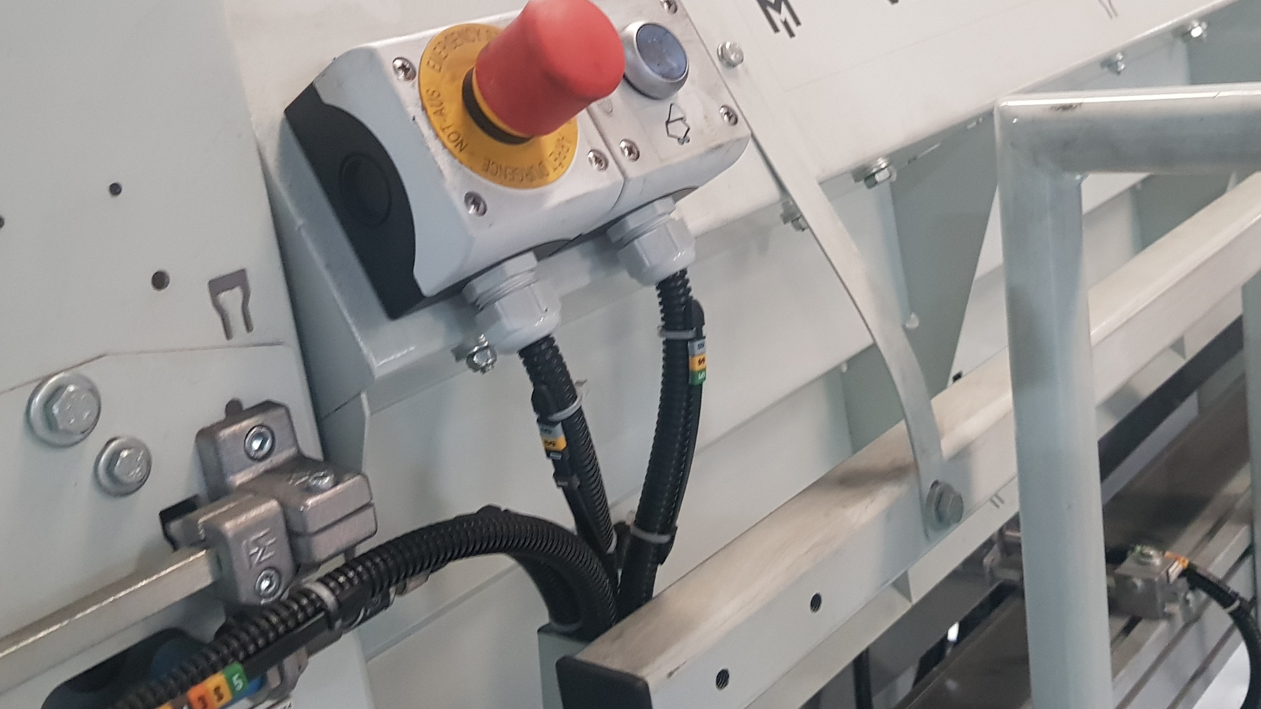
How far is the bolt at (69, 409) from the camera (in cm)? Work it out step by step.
Edge pixels: (64, 371), (64, 446)
Real span ~ 2.2 cm
Span in the image = 446 - 371 = 75 px
Focal length ~ 1460 px
Depth = focal length * real span / span in the image = 1460 * 2.2 / 75 = 42.8 cm
